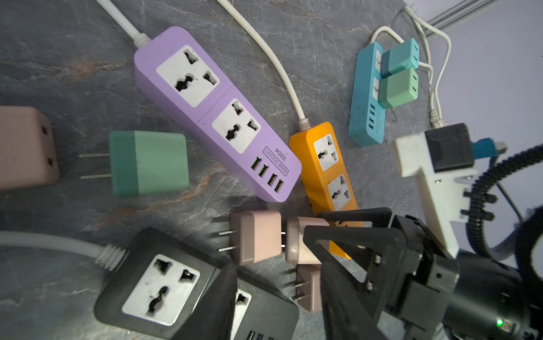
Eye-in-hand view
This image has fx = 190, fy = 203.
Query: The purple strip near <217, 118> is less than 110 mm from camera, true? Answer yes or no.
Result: no
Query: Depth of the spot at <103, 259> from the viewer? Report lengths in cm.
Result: That's 12.3 cm.
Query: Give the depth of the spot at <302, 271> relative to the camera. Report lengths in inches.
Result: About 8.7 in.
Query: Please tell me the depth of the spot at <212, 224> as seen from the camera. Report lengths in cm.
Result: Roughly 17.7 cm.
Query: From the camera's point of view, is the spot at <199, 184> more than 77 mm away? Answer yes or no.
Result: yes
